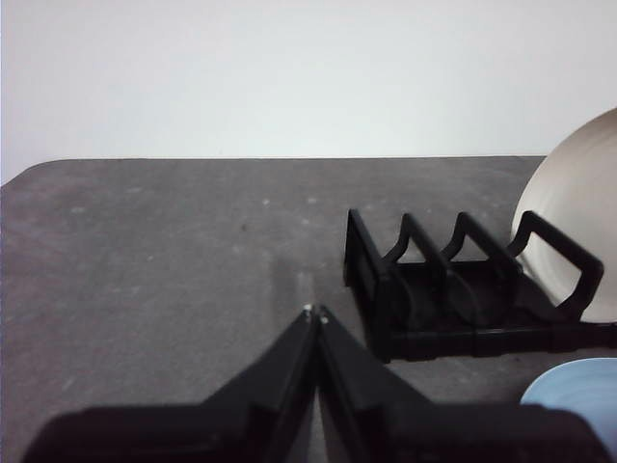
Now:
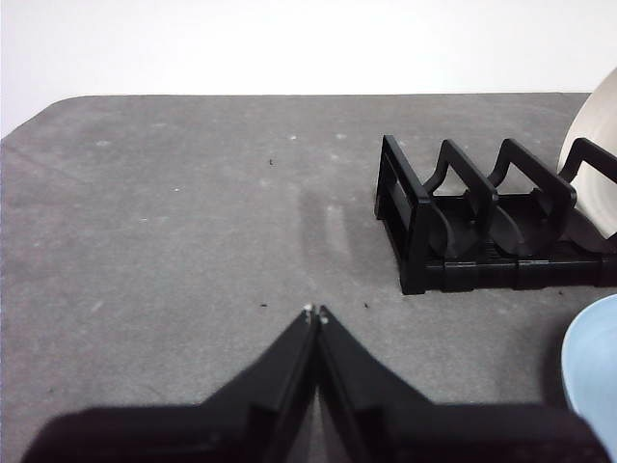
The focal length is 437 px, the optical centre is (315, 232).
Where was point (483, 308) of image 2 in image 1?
[445, 376]
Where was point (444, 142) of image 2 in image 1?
[405, 216]
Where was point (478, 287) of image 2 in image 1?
[440, 356]
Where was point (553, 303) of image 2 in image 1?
[510, 370]
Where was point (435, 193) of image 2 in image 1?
[399, 260]
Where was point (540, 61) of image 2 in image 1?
[496, 128]
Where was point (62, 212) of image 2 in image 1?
[35, 284]
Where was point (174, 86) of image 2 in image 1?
[152, 150]
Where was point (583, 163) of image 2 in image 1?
[532, 233]
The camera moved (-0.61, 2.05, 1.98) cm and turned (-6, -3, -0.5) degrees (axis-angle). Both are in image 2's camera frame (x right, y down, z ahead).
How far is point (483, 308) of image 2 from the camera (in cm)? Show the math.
Match in image 1: (445, 376)
Lens distortion: small
With the camera's turn undone = (445, 376) rotated by (6, 3, 0.5) degrees = (465, 330)
Disparity in y = 330 - 308 = 22 px
Pixels from centre = 330 - 232 = 98 px
Depth = (focal length · move down - pixels from centre · move ahead) / disparity = (437 · 2.05 - 98 · 1.98) / 22 = (895.85 - 194.04) / 22 = 701.81 / 22 = 31.9 cm
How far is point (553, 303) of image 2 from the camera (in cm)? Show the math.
Match in image 1: (510, 370)
Lens distortion: small
With the camera's turn undone = (510, 370) rotated by (6, 3, 0.5) degrees = (531, 326)
Disparity in y = 326 - 303 = 23 px
Pixels from centre = 326 - 232 = 94 px
Depth = (focal length · move down - pixels from centre · move ahead) / disparity = (437 · 2.05 - 94 · 1.98) / 23 = (895.85 - 186.12) / 23 = 709.73 / 23 = 30.9 cm
